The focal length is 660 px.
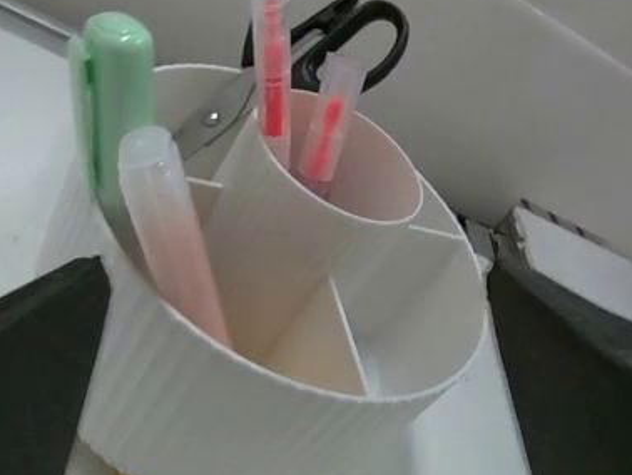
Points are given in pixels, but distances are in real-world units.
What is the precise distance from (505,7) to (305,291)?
309 mm

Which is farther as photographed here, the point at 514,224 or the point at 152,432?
the point at 514,224

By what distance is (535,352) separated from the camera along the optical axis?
0.12m

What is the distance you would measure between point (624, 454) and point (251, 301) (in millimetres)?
132

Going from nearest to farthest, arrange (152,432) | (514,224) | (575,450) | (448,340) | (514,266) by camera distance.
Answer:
(575,450), (514,266), (152,432), (448,340), (514,224)

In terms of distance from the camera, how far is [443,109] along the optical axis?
1.540 ft

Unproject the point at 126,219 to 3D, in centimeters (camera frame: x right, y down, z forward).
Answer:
(-4.8, -0.5, 16.6)

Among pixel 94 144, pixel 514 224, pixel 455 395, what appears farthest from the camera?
pixel 514 224

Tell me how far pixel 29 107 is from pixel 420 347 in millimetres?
223

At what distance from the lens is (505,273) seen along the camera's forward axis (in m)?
0.14

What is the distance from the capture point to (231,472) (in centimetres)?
19.6

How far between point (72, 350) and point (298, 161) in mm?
99

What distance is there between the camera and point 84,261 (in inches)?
5.54

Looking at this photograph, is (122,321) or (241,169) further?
(241,169)

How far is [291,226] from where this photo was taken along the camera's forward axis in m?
0.19

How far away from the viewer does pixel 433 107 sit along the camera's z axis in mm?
468

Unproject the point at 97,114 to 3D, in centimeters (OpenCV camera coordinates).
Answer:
(-5.2, -2.9, 15.4)

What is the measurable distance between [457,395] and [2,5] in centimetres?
35.4

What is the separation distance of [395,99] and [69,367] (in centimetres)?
37.3

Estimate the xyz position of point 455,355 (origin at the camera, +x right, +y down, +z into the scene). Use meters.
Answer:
(0.046, 0.039, 0.219)

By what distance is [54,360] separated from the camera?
121 millimetres

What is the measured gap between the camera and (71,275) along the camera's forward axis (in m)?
0.13

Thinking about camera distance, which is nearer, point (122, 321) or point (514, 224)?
point (122, 321)
